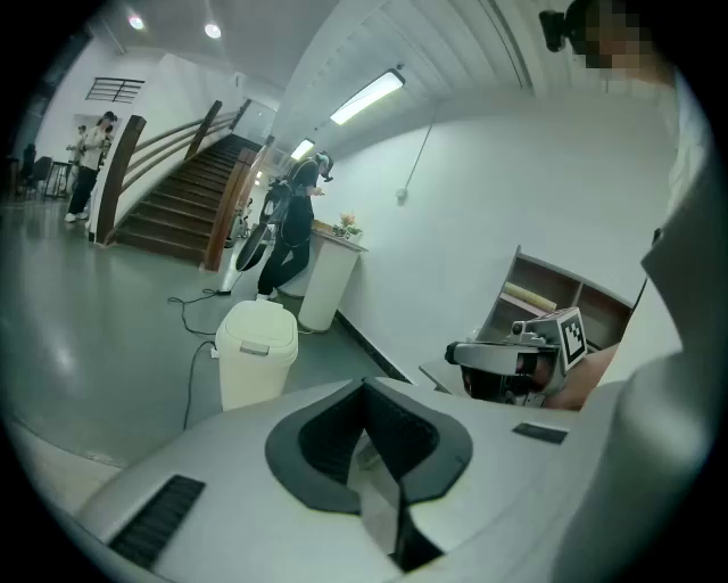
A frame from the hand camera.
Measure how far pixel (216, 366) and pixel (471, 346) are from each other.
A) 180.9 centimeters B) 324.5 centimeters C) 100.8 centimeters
C)

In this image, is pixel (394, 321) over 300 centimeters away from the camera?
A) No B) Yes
A)

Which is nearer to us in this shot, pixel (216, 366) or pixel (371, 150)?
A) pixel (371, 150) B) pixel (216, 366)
B)

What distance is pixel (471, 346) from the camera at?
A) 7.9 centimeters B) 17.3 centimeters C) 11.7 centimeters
B)

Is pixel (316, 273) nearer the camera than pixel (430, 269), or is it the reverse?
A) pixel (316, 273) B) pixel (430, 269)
B)

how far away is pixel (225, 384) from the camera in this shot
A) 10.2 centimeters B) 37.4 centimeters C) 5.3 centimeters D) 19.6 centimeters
B)

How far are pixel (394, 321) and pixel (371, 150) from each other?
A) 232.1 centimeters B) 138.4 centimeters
A)

